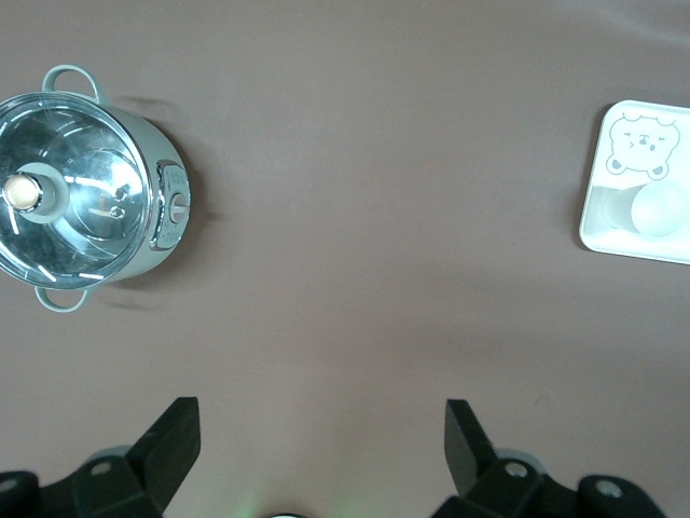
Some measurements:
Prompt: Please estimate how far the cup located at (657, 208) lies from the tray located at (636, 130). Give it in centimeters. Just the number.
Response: 12.6

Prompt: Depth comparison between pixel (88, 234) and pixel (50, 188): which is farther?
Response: pixel (88, 234)

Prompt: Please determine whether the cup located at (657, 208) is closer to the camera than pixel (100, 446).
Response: yep

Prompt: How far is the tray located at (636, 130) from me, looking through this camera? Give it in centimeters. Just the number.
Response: 60.8

